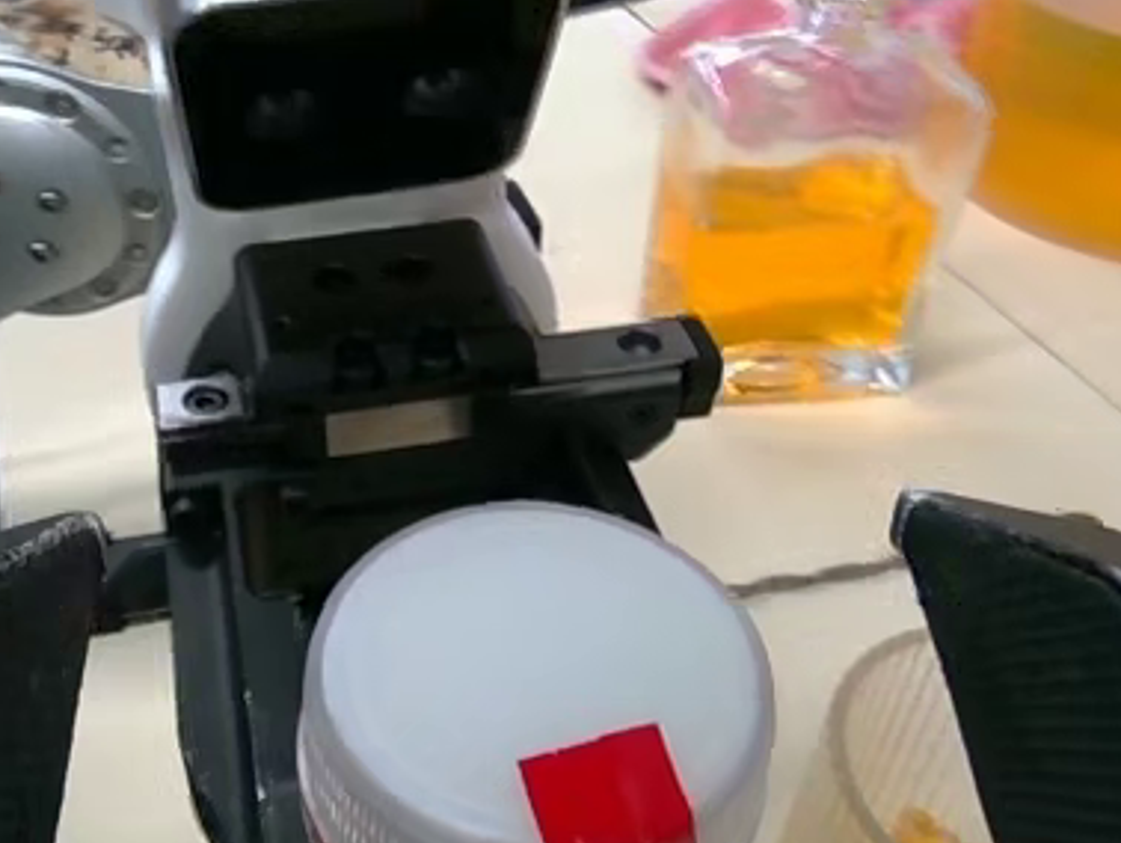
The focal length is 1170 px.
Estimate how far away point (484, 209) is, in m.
0.159
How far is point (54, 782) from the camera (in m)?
0.087
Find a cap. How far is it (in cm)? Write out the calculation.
Pixel: (541, 713)
Edge pixels: (303, 722), (764, 785)
Span in the image = √((764 − 303)² + (785 − 722)²) = 465 px
Physical span ≈ 3.5 cm
Depth = focal length × physical span ÷ span in the image = 1170 × 3.5 ÷ 465 = 8.8 cm
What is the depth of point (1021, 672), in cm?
8.5
